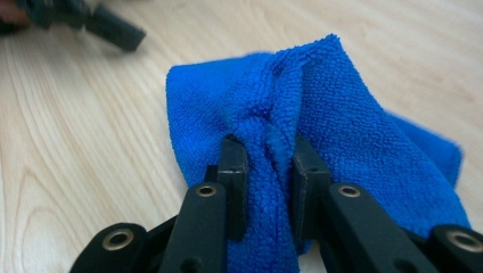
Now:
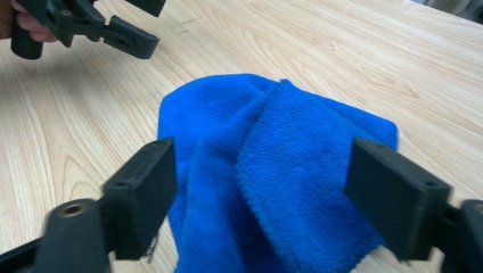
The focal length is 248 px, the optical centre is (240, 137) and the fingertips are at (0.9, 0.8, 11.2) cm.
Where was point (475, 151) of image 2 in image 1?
out of view
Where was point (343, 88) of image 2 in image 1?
[378, 85]
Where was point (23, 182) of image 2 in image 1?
out of view
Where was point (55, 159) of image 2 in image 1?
[9, 174]
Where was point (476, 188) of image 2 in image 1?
out of view
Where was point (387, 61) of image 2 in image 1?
[432, 52]
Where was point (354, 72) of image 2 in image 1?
[391, 64]
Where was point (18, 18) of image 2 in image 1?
out of view
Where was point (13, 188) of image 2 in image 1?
out of view
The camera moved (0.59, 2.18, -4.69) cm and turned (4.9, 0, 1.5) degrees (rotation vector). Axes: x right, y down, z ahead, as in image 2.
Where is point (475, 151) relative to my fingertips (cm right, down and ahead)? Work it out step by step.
Same point in image 1: out of view, so can't triangulate
Estimated depth: about 19.3 cm
Right of the camera: about 18.5 cm
Down from the camera: about 1.2 cm
Offset = (right, down, depth) - fingertips = (18.5, 1.2, 19.3) - (0.9, 0.8, 11.2) = (17.6, 0.4, 8.1) cm
If I closed now, would that point be between the fingertips? no
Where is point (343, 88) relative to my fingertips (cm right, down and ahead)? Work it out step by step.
Same point in image 1: (378, 85)
Lens distortion: small
Corrected for the turn = (378, 85) rotated by (-4.9, 0, -1.5) degrees = (375, 103)
Parallax in x = 375 - 343 = 32 px
Pixels from centre = 375 - 240 = 135 px
Depth = (focal length * move right - pixels from centre * move ahead) / parallax = (248 * 0.59 - 135 * (-4.69)) / 32 = (146.32 - (-633.15)) / 32 = 779.47 / 32 = 24.4 cm
Right of the camera = (x - centre x) * depth / focal length = (343 - 240) * 24.4 / 248 = 10.1 cm
Down from the camera = (y - centre y) * depth / focal length = (88 - 137) * 24.4 / 248 = -4.8 cm
Offset = (right, down, depth) - fingertips = (10.1, -4.8, 24.4) - (0.9, 0.8, 11.2) = (9.2, -5.6, 13.2) cm
If I closed now, would that point be between the fingertips? no
